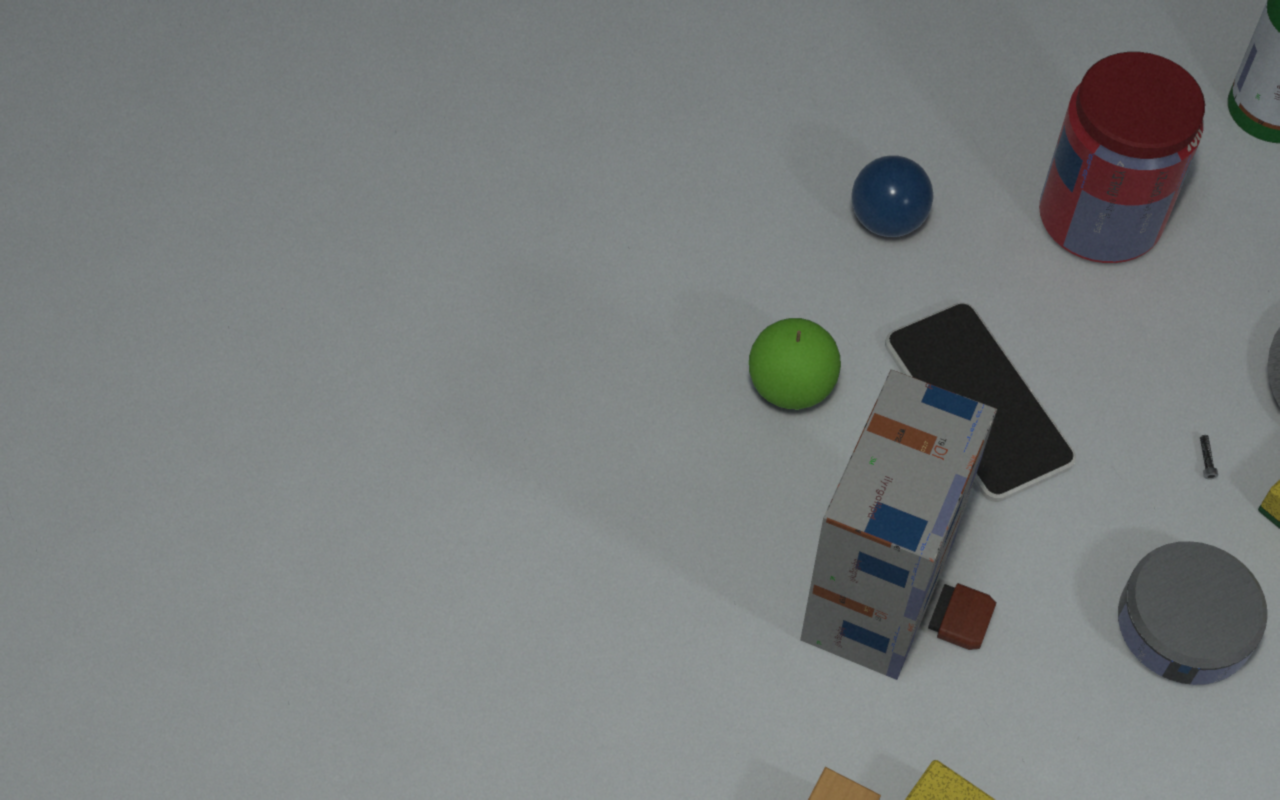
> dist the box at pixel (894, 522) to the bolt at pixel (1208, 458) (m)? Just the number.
0.31
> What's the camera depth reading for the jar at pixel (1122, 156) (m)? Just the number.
1.22
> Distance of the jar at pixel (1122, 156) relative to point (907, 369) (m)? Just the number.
0.20
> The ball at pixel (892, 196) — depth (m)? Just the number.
1.29
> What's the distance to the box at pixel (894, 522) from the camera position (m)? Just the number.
1.03
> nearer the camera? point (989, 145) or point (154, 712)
point (154, 712)
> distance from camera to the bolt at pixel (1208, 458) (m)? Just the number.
1.23
